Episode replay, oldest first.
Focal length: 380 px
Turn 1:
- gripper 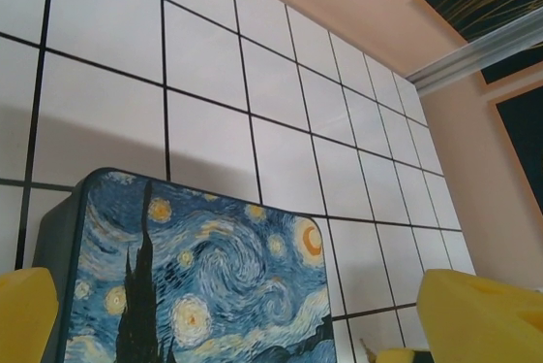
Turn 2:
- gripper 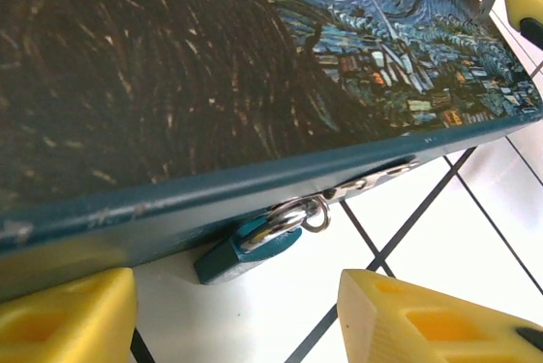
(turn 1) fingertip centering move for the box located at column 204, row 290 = left 1.5 centimeters, down 8.0 centimeters
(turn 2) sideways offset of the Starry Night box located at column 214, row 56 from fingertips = left 0.4 centimeters
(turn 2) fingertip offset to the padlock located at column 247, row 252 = right 0.3 centimeters, up 0.3 centimeters, forward 0.9 centimeters
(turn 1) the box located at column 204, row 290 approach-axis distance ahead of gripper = 7.3 centimeters
